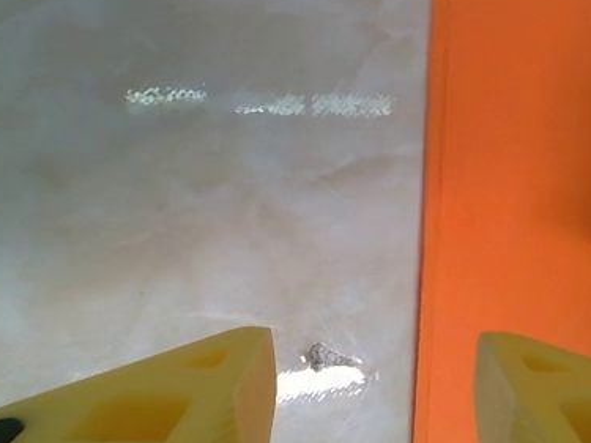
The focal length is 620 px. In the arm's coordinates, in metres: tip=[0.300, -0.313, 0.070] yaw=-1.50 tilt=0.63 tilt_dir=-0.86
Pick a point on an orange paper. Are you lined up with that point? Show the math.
Orange paper: at (561, 33)
Spot straight below the gripper: (251, 260)
Offset right in the image ≈ 0.091 m
Offset up in the image ≈ 0.055 m
Image right, in the arm's axes = (cos(yaw), sin(yaw)) = (cos(-1.50), sin(-1.50)) = (0.071, -0.997)
Image up, in the arm's axes = (-sin(yaw), cos(yaw)) = (0.997, 0.071)
Move = offset right × image right + offset up × image up = 0.091 × (0.071, -0.997) + 0.055 × (0.997, 0.071) = (0.061, -0.087) m
Goal = tip + move = (0.300, -0.313) + (0.061, -0.087) = (0.361, -0.400) m
Length of the move = √(0.061² + (-0.087)²) = 0.106 m
Lined up (within 0.02 m)? 0.106 ≥ 0.02, so no
